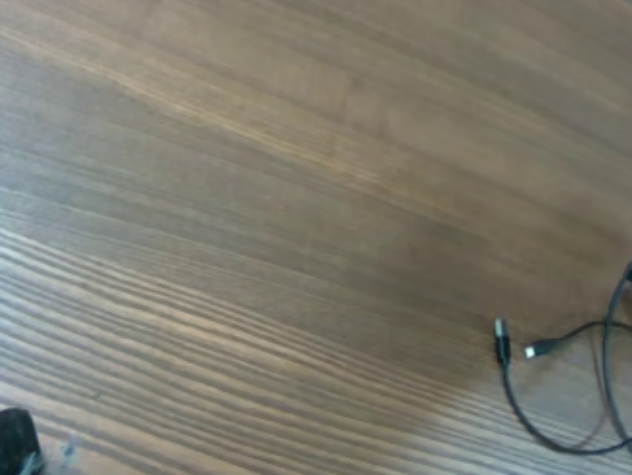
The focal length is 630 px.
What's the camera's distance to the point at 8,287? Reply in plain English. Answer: Relative to the camera, the point at 8,287 sits at a depth of 37.1 cm.
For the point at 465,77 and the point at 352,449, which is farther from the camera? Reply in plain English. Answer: Ranking the point at 465,77 and the point at 352,449 by depth, the farther comes out as the point at 465,77.
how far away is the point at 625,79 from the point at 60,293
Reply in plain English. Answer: Between the point at 60,293 and the point at 625,79, the distance is 58.7 cm.
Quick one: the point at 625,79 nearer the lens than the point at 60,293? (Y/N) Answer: N
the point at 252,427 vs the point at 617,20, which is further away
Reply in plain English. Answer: Between the point at 252,427 and the point at 617,20, the greater distance from the camera belongs to the point at 617,20.
